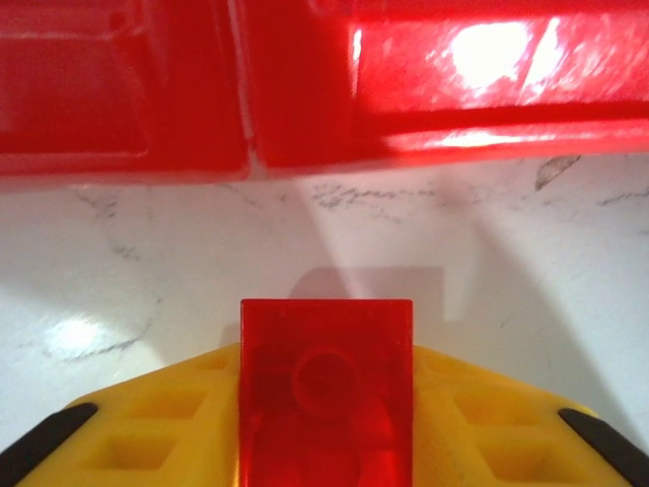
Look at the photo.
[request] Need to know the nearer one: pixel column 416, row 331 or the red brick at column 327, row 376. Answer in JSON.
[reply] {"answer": "red brick at column 327, row 376"}
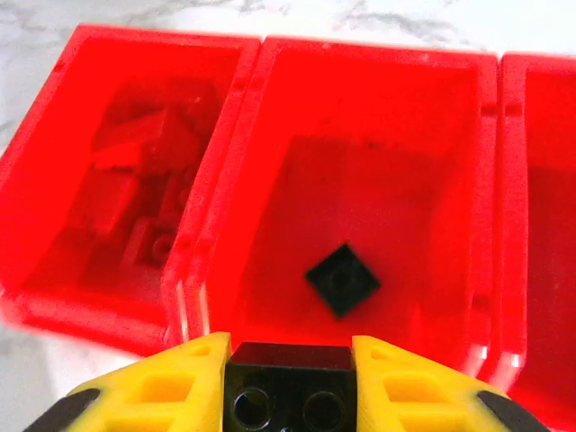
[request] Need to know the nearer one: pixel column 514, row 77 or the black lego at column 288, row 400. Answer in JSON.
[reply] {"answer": "black lego at column 288, row 400"}
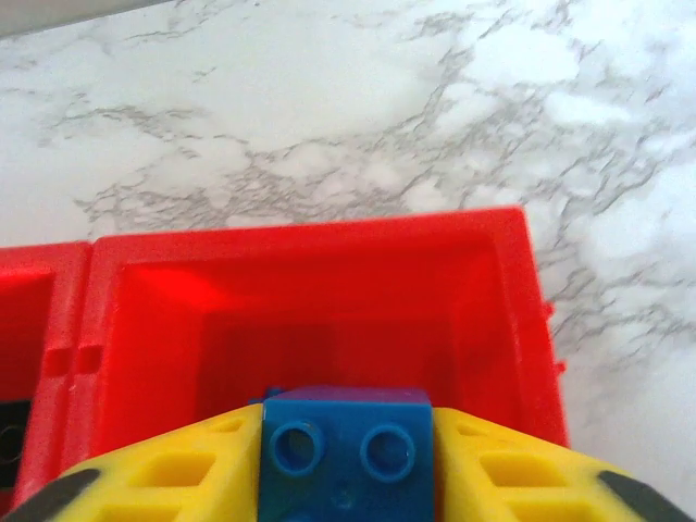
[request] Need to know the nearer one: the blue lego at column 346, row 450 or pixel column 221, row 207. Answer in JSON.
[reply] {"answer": "blue lego at column 346, row 450"}
